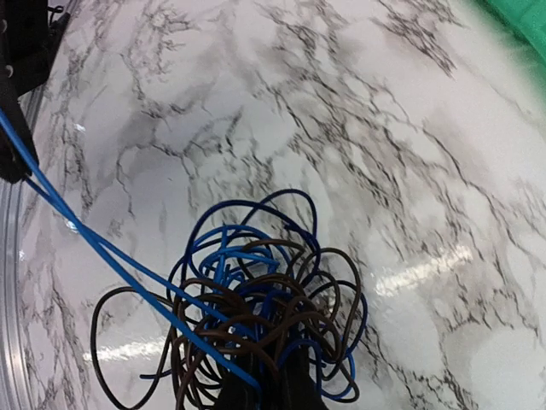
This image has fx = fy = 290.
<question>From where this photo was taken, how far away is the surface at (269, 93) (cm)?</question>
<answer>about 17.2 centimeters</answer>
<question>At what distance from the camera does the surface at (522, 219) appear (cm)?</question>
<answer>about 10.6 centimeters</answer>
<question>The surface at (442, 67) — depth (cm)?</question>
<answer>about 14.3 centimeters</answer>
